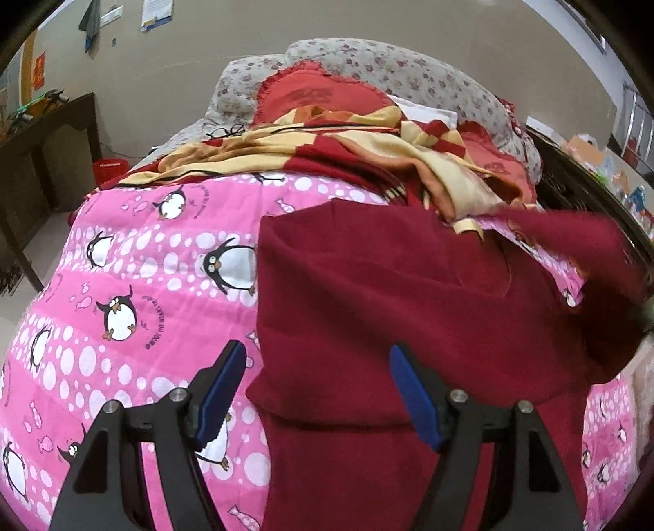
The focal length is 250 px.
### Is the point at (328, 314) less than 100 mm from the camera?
no

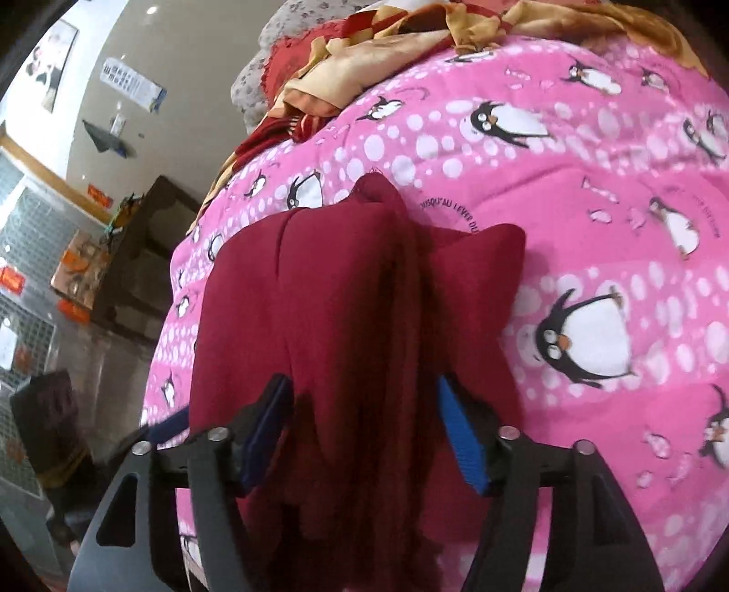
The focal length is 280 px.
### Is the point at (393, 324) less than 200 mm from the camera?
yes

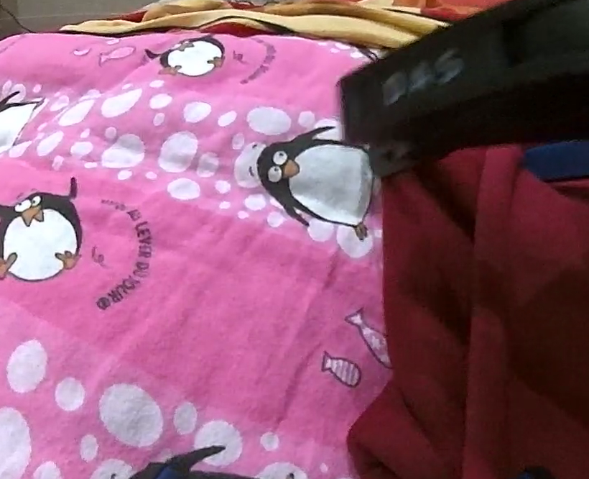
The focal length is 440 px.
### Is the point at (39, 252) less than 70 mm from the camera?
no

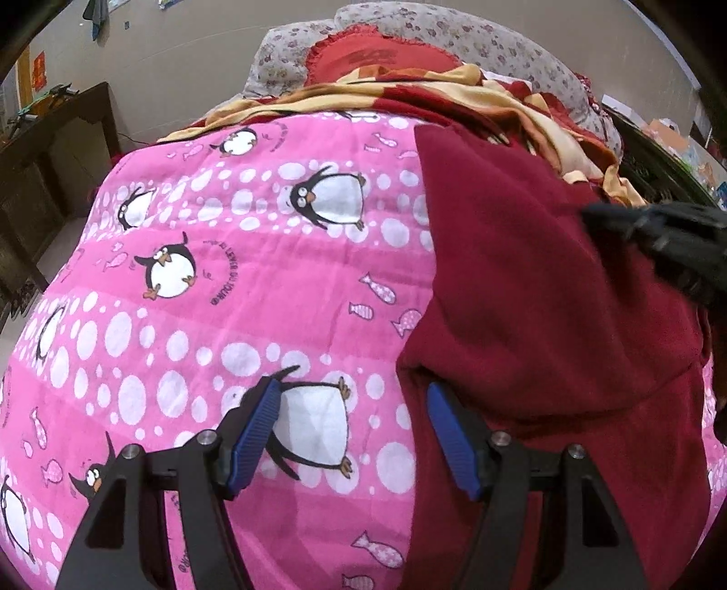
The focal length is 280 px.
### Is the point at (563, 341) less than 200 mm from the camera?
yes

